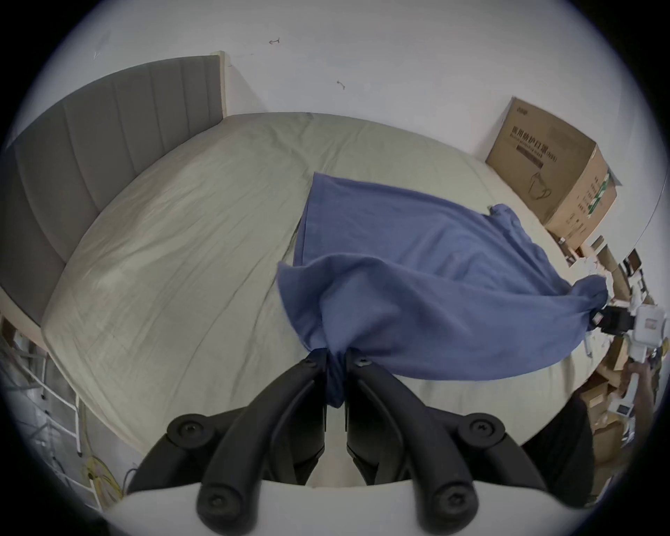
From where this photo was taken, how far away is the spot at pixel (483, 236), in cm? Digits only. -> 31.1
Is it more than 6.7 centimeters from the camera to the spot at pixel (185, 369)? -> yes
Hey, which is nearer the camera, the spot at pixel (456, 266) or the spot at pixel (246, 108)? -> spot at pixel (456, 266)
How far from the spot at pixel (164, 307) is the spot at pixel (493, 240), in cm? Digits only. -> 52.7
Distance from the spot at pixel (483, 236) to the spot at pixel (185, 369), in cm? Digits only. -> 48.9
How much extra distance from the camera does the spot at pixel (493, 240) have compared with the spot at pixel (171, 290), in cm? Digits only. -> 12.0
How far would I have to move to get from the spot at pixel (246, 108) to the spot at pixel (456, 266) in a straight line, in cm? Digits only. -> 113.3
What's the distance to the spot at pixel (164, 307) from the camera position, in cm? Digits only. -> 16.8
